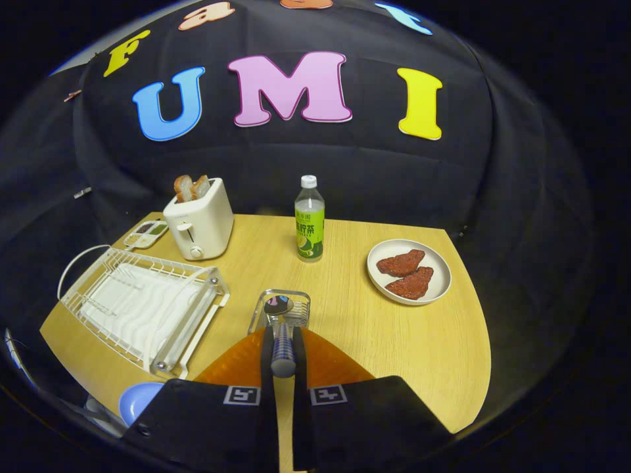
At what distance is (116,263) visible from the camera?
16.48 inches

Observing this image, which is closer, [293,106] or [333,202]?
[293,106]

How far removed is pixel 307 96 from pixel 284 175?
0.301 metres

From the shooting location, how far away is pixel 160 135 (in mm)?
540

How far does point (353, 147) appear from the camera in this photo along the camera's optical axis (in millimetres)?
593

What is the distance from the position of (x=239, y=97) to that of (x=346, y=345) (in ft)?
2.459

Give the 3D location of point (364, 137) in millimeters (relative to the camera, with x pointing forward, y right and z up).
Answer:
(572, 156, 338)

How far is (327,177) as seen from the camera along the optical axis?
2.163ft

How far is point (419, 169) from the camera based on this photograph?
2.050 ft

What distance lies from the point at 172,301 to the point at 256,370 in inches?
14.71

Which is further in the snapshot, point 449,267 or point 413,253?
point 413,253

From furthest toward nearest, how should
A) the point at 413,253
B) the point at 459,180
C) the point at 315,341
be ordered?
the point at 459,180, the point at 413,253, the point at 315,341

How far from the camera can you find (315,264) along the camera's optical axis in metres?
0.467

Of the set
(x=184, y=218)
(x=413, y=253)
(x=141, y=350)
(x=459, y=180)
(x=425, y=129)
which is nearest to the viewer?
(x=141, y=350)

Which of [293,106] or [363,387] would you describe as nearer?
[363,387]

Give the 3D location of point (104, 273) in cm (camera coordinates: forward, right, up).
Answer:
(38.0, -59.1, -11.6)

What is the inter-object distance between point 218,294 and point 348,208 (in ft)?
1.705

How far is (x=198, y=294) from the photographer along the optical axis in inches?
11.91

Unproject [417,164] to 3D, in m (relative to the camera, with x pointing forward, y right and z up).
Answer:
(0.615, 0.339, 0.269)

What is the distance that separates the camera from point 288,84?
0.464 meters

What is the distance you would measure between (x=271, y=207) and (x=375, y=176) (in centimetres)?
37.1

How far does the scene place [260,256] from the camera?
489mm

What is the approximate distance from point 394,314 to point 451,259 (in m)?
0.261
